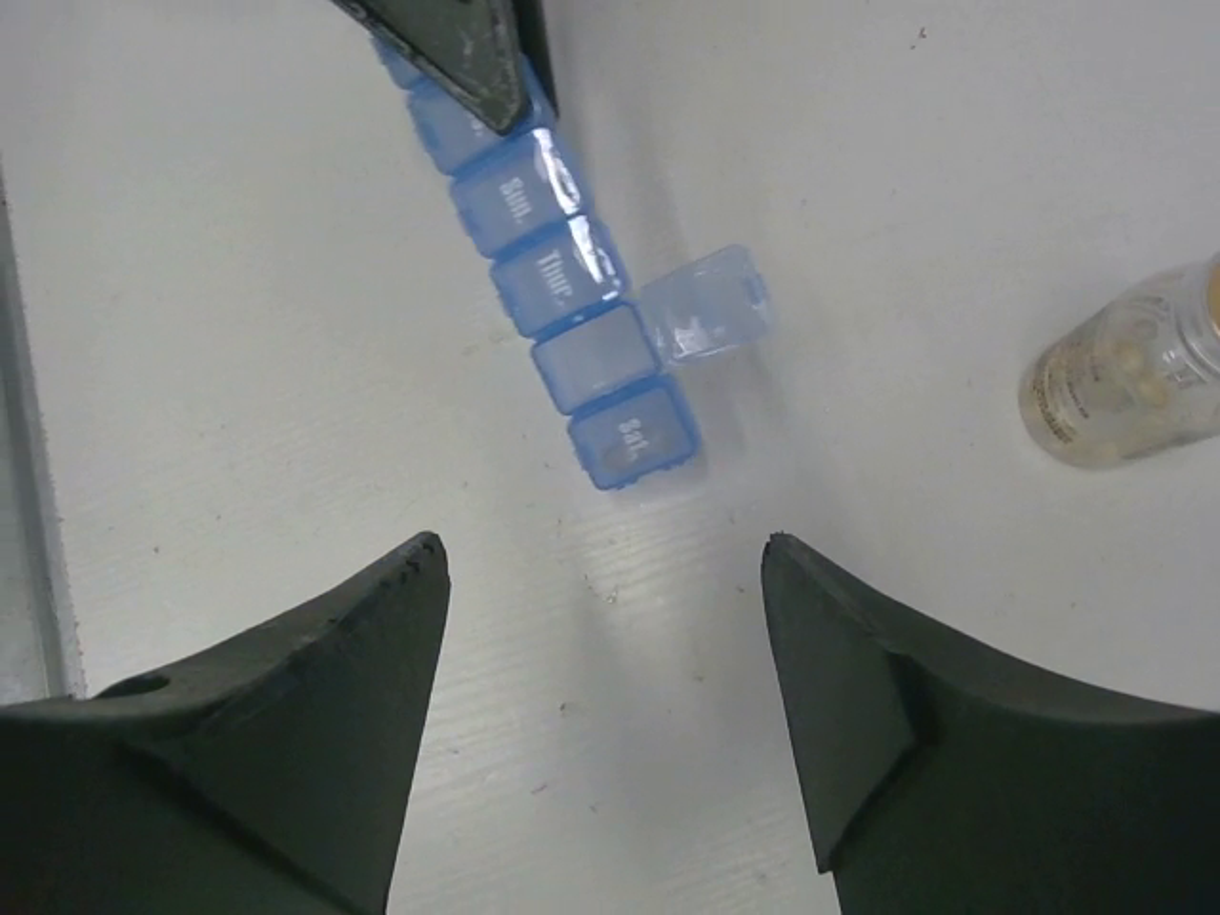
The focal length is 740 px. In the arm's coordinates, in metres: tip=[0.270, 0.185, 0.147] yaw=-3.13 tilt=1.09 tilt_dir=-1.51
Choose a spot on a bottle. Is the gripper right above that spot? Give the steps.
Bottle: pixel (1125, 389)
Spot straight below the gripper: (647, 580)
Gap right in the picture ≈ 0.145 m
Gap up in the picture ≈ 0.051 m
Picture right, in the arm's axes = (cos(yaw), sin(yaw)) = (cos(-3.13), sin(-3.13)) = (-1.000, -0.012)
Picture up, in the arm's axes = (-sin(yaw), cos(yaw)) = (0.012, -1.000)
Move = gap right · picture right + gap up · picture up = 0.145 · (-1.000, -0.012) + 0.051 · (0.012, -1.000) = (-0.144, -0.053) m
Goal = tip + move = (0.270, 0.185) + (-0.144, -0.053) = (0.126, 0.132) m
Distance to move = √((-0.144)² + (-0.053)²) = 0.153 m
Lined up (within 0.02 m)? 0.153 ≥ 0.02, so no
